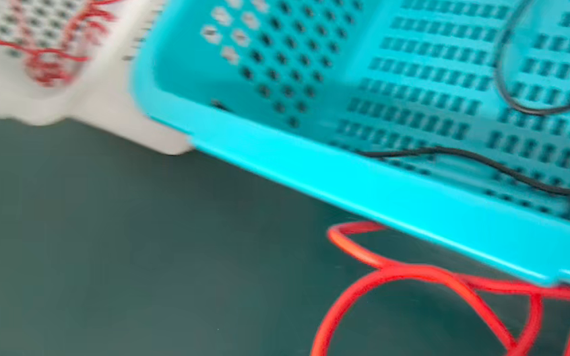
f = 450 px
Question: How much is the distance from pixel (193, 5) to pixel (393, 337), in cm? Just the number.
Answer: 17.9

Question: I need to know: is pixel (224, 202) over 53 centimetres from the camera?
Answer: no

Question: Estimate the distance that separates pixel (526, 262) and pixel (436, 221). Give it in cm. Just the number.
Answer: 2.5

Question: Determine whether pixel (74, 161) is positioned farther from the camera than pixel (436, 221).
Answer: yes

